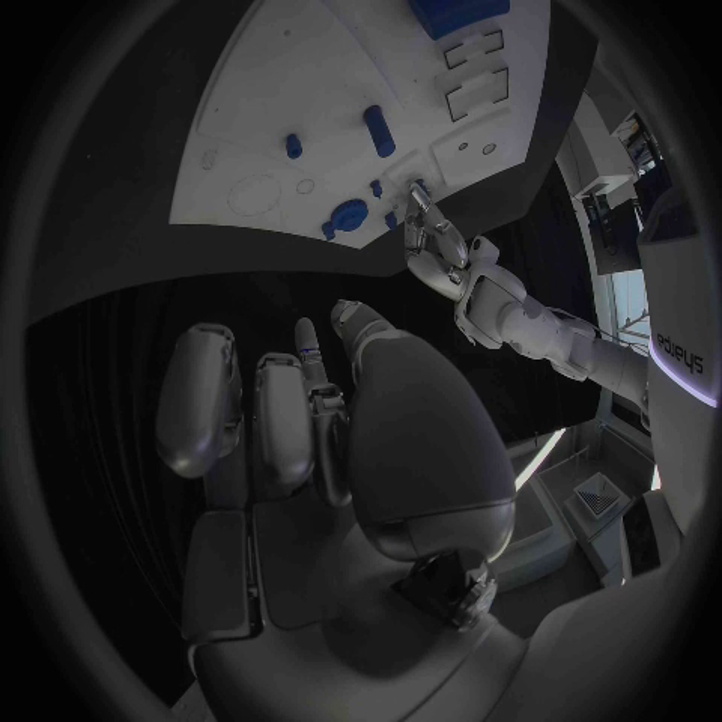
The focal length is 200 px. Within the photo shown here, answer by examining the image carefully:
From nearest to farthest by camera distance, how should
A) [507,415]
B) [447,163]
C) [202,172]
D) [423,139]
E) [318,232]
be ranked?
[202,172] < [423,139] < [447,163] < [318,232] < [507,415]

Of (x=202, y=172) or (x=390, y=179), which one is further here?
(x=390, y=179)

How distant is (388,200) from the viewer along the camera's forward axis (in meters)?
0.298

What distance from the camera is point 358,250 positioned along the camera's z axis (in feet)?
1.538

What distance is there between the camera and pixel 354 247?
0.440 metres

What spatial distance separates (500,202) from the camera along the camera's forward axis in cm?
37.3

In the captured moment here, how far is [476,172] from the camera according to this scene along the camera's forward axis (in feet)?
0.808

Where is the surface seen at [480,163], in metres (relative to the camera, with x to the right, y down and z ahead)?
(0.194, -0.246, 0.222)

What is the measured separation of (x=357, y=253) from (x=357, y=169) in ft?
0.906

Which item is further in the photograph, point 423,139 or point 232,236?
point 232,236

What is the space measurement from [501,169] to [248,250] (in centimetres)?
45.4

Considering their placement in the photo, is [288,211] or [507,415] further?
[507,415]

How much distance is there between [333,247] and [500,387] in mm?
1079

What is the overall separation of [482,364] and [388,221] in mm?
905

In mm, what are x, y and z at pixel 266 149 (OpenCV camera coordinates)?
(-77, -145, 127)

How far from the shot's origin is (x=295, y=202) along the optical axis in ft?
0.747

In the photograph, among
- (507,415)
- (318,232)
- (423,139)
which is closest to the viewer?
(423,139)

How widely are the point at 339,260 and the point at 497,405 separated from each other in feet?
3.573

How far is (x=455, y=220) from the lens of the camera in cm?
44.3

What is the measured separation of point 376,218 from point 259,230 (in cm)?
21.2

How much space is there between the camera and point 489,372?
0.964m

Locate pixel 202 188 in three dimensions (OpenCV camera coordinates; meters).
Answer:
(-0.153, -0.137, 0.137)

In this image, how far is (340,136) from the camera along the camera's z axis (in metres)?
0.142
